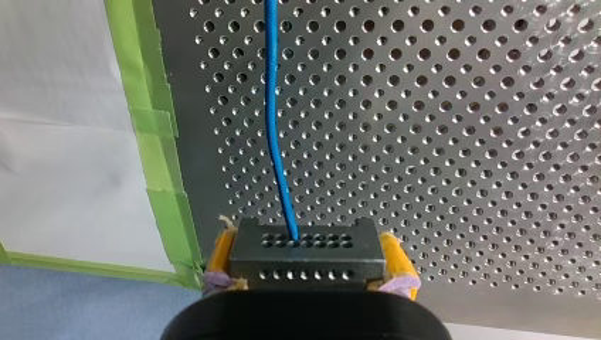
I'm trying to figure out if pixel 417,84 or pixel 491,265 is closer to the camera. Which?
Pixel 417,84
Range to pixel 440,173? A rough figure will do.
361mm
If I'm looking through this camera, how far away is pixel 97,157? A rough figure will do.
430mm
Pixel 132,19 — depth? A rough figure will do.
333mm
